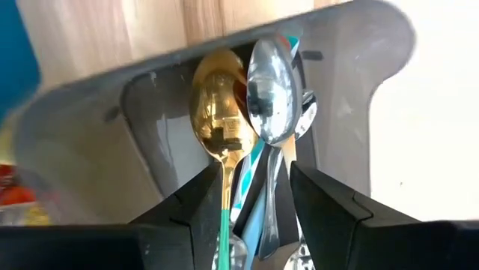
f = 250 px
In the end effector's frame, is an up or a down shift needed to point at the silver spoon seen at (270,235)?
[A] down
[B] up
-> A
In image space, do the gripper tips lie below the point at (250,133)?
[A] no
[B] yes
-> B
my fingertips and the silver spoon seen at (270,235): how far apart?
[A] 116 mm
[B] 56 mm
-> A
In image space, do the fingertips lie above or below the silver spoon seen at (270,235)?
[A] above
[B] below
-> A
